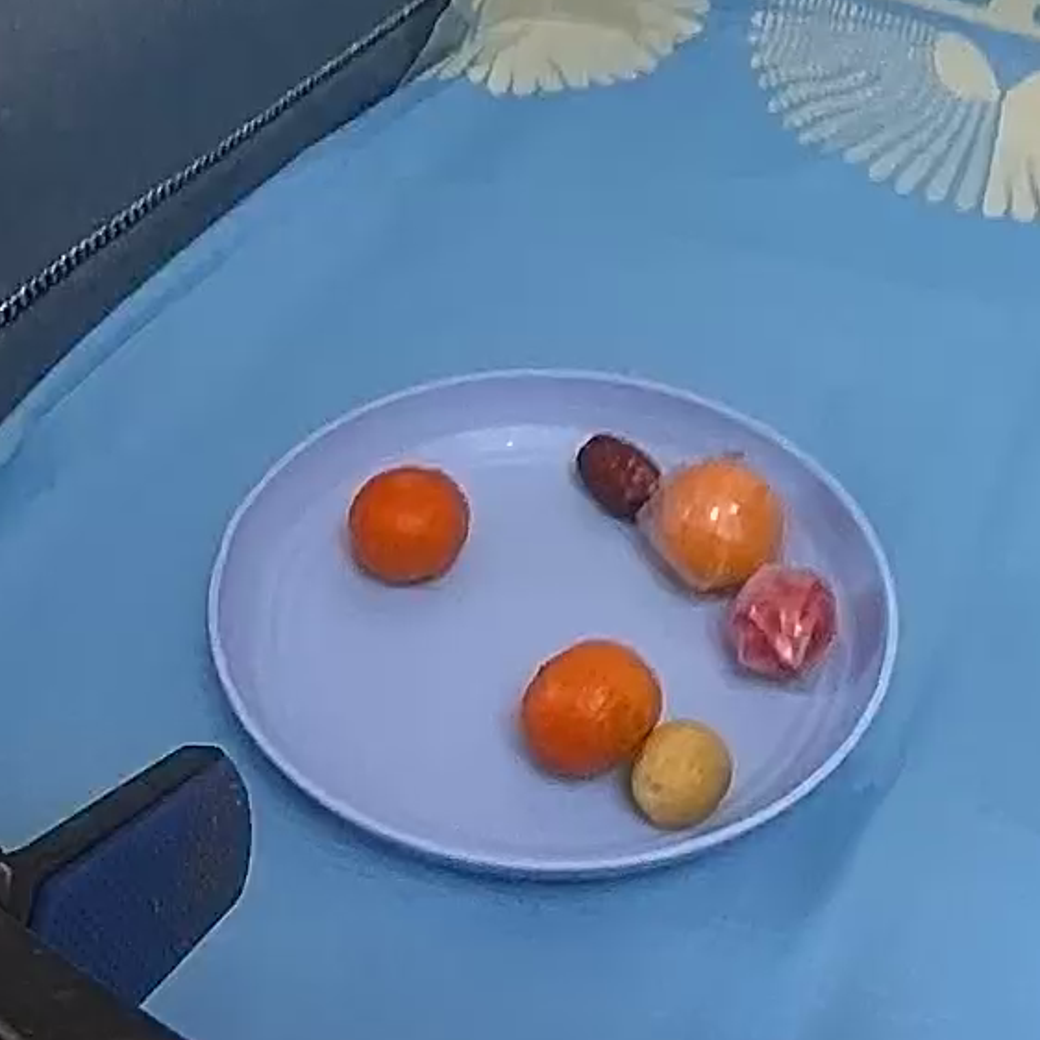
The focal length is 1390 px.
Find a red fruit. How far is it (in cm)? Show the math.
Position in the image: (778, 619)
Edges: (772, 678), (791, 566)
Span in the image = √((791 − 772)² + (678 − 566)²) = 114 px
Physical span ≈ 3.2 cm
Depth = focal length × physical span ÷ span in the image = 1390 × 3.2 ÷ 114 = 39.0 cm
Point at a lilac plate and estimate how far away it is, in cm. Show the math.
Position in the image: (376, 693)
Edges: (210, 624), (894, 624)
Span in the image = 894 − 210 = 684 px
Physical span ≈ 19.4 cm
Depth = focal length × physical span ÷ span in the image = 1390 × 19.4 ÷ 684 = 39.4 cm
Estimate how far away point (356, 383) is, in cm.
48.7
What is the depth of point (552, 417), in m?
0.462
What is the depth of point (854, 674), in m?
0.382
